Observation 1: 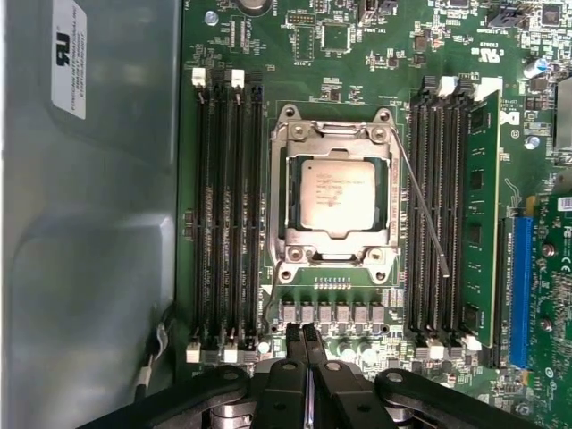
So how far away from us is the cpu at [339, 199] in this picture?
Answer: 20.1 cm
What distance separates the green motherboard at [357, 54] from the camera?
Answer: 20.9 cm
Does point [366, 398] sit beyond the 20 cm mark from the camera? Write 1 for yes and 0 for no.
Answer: 0
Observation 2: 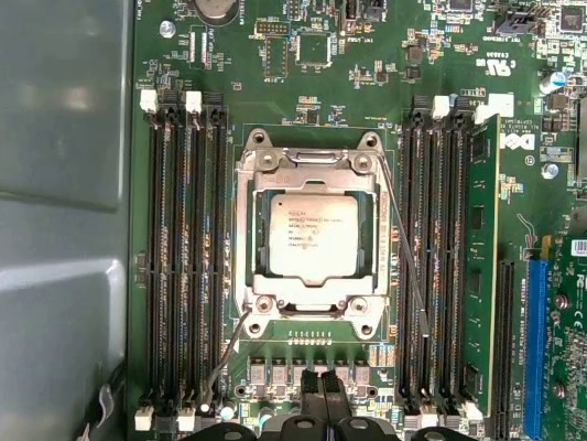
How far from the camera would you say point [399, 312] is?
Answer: 21.8 cm
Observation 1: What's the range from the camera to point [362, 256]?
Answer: 20.9 cm
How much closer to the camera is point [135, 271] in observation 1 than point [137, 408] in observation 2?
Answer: 5.6 cm
